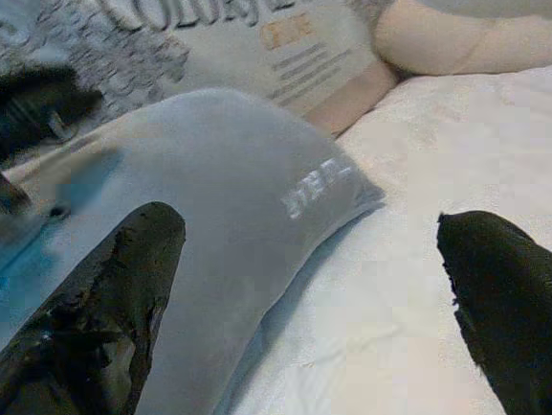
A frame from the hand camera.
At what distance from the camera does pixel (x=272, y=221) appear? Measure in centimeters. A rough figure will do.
33 cm.

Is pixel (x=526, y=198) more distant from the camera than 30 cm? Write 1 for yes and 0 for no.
1

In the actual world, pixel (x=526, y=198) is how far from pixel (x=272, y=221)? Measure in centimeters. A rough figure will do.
30 cm.

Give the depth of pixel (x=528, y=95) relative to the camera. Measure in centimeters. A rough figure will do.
71 cm.

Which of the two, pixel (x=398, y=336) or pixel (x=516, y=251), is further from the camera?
Pixel (x=398, y=336).

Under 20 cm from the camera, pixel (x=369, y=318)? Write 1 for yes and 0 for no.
0

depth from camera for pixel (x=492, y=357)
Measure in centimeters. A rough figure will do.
8 cm.

